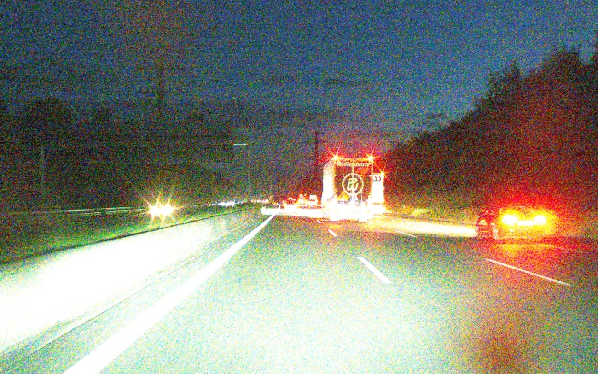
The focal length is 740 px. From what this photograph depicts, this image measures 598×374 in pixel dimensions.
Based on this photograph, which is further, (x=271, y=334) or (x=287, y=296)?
(x=287, y=296)

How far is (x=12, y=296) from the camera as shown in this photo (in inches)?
320

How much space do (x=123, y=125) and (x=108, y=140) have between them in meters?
2.15

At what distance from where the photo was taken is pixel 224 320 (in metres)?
9.58

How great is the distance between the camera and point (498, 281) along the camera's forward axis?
48.3 feet

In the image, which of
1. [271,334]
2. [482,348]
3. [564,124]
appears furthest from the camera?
[564,124]

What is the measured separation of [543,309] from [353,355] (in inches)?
178

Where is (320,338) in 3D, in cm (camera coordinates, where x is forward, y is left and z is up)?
(848, -25, -165)

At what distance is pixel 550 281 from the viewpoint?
1466cm

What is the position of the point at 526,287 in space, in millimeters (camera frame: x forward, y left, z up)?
(13642, -4199, -1759)

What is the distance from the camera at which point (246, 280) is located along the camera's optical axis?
14588 millimetres

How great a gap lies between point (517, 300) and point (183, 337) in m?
5.94

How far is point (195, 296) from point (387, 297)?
3.10 m

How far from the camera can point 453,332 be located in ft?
29.4

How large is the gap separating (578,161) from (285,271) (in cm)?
4271

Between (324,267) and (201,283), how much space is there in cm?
422

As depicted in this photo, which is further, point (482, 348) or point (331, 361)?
point (482, 348)

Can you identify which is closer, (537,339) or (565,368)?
(565,368)

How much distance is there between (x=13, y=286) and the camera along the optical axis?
8235 mm

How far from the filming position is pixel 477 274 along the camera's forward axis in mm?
16097

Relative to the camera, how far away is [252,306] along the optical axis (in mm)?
10992

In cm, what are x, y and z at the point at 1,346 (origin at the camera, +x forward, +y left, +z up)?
(739, 295, -151)

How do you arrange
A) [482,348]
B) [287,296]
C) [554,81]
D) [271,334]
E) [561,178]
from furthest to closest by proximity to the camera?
1. [554,81]
2. [561,178]
3. [287,296]
4. [271,334]
5. [482,348]
